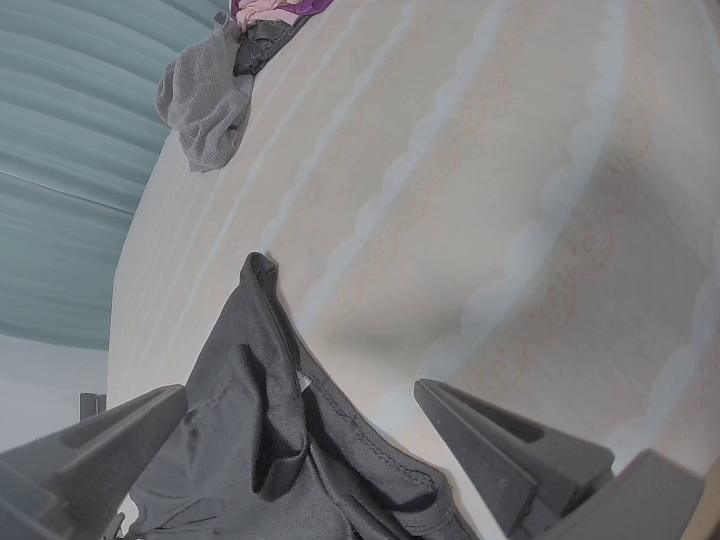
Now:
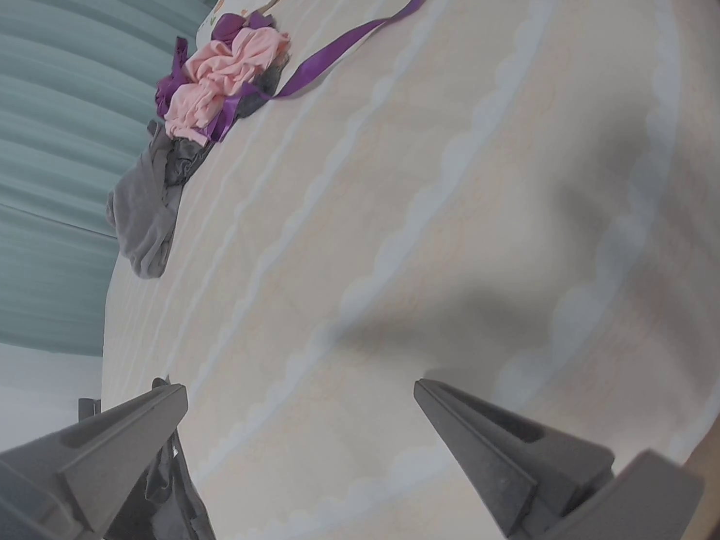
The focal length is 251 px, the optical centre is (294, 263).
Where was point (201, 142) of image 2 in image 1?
[289, 21]
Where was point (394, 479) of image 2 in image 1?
out of view
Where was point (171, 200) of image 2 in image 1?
[241, 85]
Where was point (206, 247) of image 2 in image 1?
[347, 62]
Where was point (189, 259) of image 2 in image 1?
[304, 96]
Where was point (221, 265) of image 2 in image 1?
[396, 51]
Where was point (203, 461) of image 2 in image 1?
[432, 339]
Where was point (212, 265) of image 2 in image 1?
[370, 64]
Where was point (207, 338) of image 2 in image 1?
[398, 121]
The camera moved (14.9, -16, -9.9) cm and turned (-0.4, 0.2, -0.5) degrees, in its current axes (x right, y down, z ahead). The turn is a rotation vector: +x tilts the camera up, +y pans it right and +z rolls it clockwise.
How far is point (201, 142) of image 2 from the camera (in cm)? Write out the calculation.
Match in image 1: (289, 21)
Lens distortion: too large to triangulate
Depth ≈ 37.7 cm
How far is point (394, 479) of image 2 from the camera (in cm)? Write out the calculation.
Match in image 1: out of view, so can't triangulate
Depth ≈ 8.5 cm
